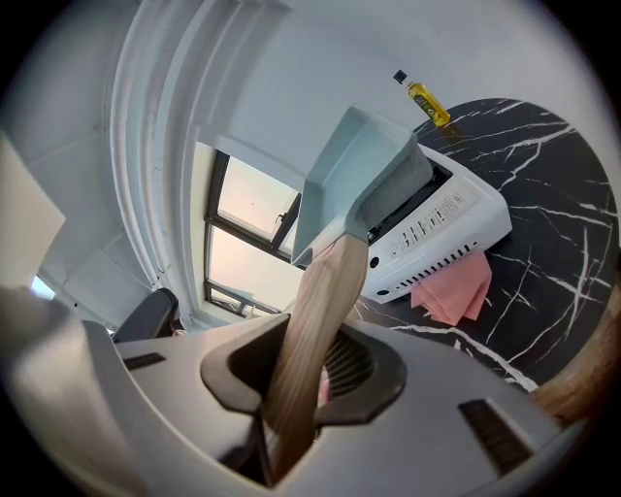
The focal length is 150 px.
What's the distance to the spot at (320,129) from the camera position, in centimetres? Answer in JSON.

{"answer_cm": 74.4}

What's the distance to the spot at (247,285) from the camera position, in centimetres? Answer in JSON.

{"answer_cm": 251.8}

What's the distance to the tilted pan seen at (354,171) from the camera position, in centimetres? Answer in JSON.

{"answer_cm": 17.1}

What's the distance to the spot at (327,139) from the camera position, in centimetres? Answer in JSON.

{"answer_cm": 77.6}

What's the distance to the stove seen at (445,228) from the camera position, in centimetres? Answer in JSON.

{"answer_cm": 15.2}

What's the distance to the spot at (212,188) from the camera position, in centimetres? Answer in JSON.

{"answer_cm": 130.6}

